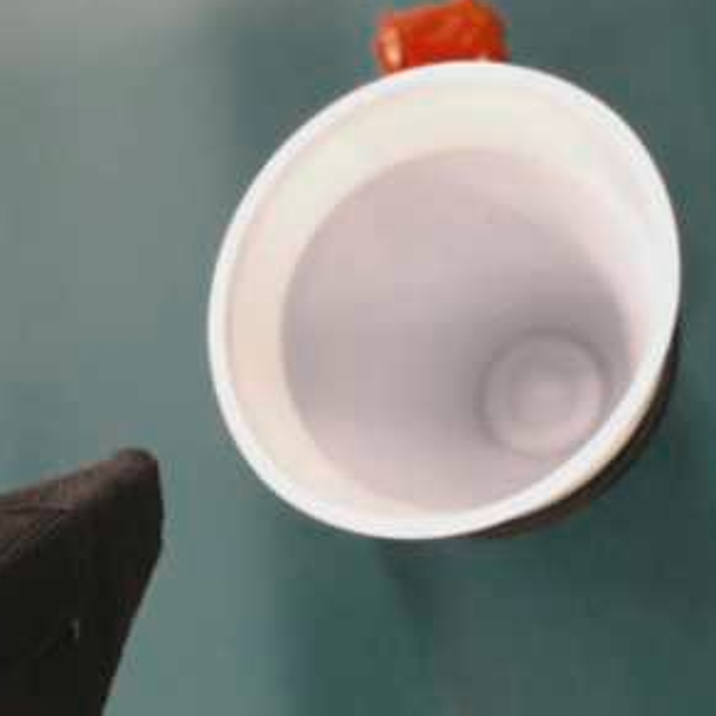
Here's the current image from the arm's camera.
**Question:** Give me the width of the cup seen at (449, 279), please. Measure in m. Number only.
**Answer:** 0.08

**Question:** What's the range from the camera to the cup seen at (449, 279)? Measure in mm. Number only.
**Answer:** 293

